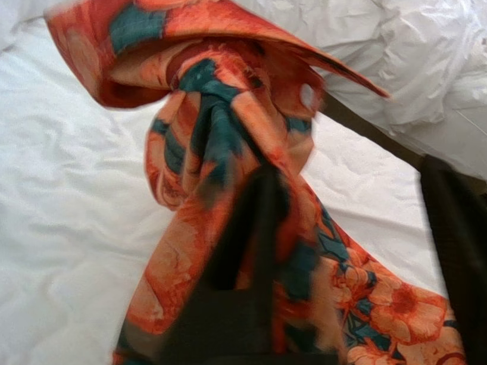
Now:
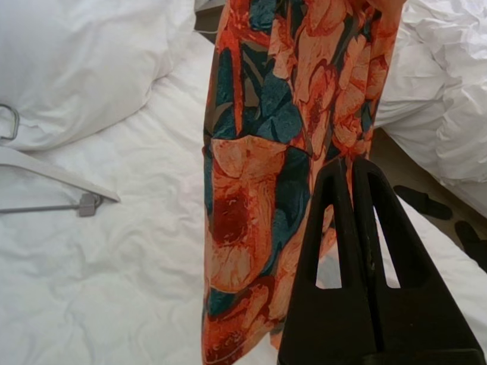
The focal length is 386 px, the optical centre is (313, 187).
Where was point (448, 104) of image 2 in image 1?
[388, 38]
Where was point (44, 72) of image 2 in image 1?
out of view
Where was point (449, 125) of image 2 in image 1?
[393, 61]
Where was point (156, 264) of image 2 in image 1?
[24, 223]
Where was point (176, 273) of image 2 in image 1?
[56, 232]
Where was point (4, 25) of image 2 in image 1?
out of view
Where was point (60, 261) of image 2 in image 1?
out of view
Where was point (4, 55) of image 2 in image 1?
out of view
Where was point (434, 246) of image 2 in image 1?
[397, 172]
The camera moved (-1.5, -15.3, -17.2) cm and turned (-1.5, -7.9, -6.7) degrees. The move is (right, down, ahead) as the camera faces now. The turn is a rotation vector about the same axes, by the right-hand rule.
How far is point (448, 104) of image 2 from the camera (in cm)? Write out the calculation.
In image 1: (388, 38)
Lens distortion: small
With the camera's turn undone = (388, 38) rotated by (1.5, 7.9, 6.7) degrees = (465, 33)
Shift in y = 33 − 104 = -71 px
Pixels from centre = 33 − 187 = -154 px
Depth = (focal length × move down − pixels from centre × move ahead) ÷ shift = (386 × (-15.3) − (-154) × (-17.2)) ÷ (-71) = (-5905.8 − 2648.8) ÷ (-71) = -8554.6 ÷ (-71) = 120.5 cm
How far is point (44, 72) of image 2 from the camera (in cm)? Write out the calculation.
In image 1: out of view, so can't triangulate
Estimated depth ≈ 80.7 cm
